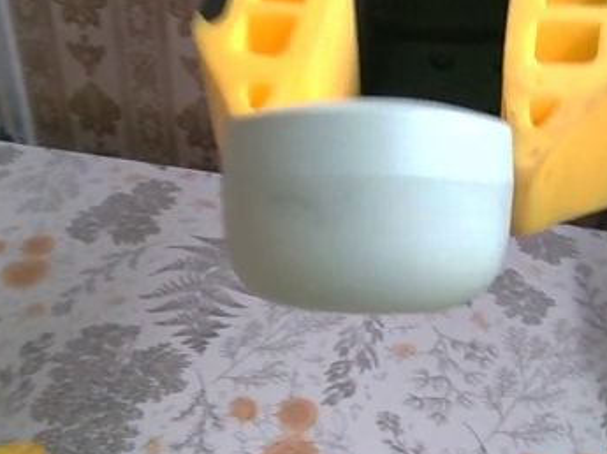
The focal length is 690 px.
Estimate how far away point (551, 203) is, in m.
0.11
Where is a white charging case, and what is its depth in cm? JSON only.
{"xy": [366, 203], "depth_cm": 7.8}
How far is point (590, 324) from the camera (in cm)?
57.8
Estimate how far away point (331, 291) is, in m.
0.08
